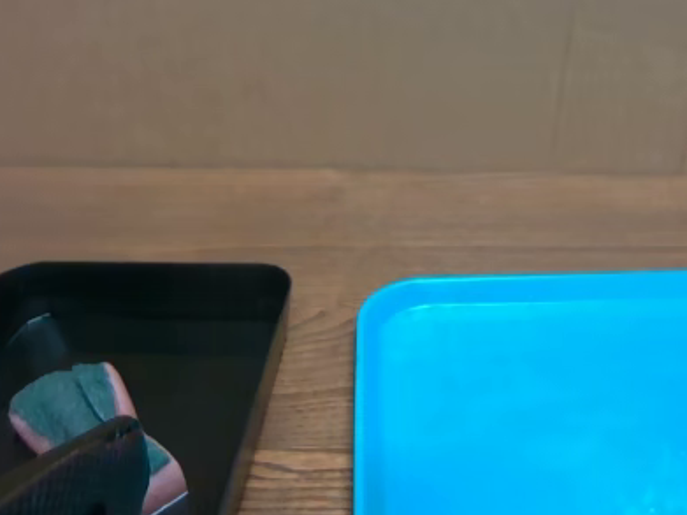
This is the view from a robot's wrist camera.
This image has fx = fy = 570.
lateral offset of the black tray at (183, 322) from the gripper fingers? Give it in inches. 6.3 inches left
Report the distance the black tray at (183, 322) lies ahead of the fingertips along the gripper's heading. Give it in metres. approx. 0.244 metres
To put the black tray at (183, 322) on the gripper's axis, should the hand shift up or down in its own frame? down
